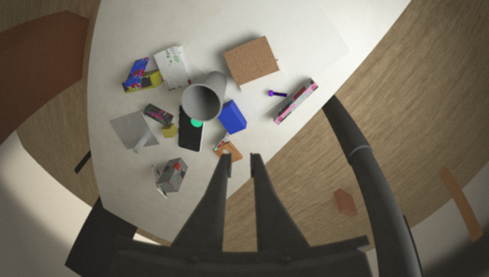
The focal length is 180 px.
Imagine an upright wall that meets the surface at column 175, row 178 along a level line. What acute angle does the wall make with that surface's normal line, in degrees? 90 deg.
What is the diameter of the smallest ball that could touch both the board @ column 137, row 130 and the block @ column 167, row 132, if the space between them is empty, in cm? 5.1 cm.
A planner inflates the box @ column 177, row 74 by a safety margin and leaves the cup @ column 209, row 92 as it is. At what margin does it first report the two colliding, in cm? 2.1 cm.
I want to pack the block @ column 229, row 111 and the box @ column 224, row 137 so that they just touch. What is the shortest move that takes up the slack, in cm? 0.9 cm.
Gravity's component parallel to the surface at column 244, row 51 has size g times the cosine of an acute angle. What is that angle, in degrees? 74 deg.
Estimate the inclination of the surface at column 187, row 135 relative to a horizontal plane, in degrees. 0 deg.
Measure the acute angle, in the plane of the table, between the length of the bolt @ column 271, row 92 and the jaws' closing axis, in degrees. 5 deg.
